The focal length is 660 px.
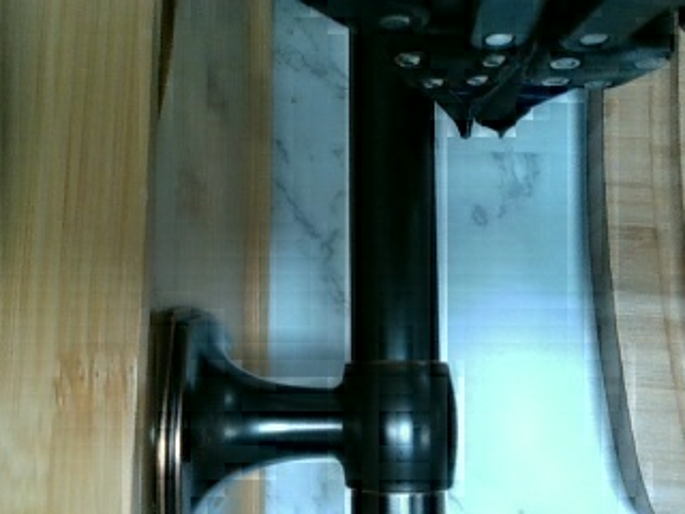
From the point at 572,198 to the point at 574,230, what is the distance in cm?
1.1

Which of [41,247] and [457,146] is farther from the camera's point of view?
[457,146]

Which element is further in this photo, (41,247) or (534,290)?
(534,290)

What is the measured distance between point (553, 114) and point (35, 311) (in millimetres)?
175

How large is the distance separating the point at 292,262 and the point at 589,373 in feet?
0.336

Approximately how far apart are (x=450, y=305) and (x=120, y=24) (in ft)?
0.446

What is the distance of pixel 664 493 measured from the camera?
200mm

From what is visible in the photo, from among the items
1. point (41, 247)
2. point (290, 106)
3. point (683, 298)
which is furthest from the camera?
point (290, 106)

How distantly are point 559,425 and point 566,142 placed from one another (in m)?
0.092

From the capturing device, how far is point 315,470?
212 millimetres

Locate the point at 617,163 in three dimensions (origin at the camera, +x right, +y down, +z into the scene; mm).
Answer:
(90, -31, 217)

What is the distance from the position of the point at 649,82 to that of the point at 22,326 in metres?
0.203

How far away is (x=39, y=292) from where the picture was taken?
0.365ft

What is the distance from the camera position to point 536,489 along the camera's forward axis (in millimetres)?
204

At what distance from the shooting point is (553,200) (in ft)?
0.713

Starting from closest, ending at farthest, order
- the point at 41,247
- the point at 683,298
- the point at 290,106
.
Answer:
the point at 41,247 → the point at 683,298 → the point at 290,106

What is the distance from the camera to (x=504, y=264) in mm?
216

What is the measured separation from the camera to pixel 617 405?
0.206 meters

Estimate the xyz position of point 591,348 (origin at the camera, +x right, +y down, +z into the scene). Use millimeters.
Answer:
(79, 29, 210)

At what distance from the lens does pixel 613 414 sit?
0.206m

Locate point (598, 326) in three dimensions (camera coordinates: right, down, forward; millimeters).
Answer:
(82, 22, 211)

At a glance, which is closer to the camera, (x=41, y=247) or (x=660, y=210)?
(x=41, y=247)

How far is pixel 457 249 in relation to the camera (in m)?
0.218
